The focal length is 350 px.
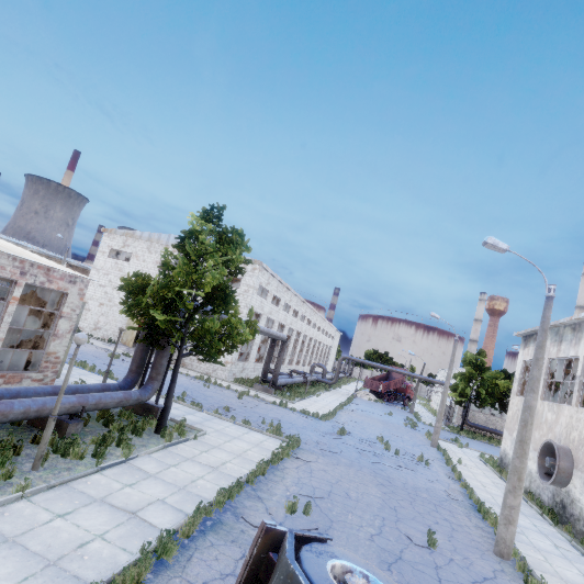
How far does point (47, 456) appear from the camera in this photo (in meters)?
9.14

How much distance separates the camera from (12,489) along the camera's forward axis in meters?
7.30

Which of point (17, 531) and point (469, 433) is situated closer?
point (17, 531)

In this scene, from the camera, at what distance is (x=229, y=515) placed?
8886 millimetres

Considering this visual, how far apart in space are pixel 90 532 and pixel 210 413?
1149 centimetres

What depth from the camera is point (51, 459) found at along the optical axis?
30.7ft

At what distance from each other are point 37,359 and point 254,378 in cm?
2407

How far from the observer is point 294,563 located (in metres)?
2.85

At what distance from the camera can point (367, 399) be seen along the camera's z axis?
50003mm

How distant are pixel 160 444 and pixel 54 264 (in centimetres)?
842

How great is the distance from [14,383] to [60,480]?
6.12m

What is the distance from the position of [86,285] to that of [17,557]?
34.2 ft

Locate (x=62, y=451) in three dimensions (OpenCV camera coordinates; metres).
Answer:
(-6.27, 4.39, 9.57)

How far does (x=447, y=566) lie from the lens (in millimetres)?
9143

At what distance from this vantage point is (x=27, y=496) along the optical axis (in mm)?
7494

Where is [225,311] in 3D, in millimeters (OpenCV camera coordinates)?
(-2736, 845, 14599)

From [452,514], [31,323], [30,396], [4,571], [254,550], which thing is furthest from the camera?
[31,323]

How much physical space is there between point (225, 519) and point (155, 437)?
5.54m

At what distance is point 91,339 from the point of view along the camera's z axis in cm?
3453

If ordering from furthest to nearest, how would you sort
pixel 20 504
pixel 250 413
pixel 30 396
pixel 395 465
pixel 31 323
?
pixel 250 413 → pixel 395 465 → pixel 31 323 → pixel 30 396 → pixel 20 504

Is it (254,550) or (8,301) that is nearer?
(254,550)

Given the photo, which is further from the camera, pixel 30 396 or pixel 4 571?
pixel 30 396

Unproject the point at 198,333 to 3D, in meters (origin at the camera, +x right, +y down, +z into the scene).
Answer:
(-3.77, 1.71, 14.20)
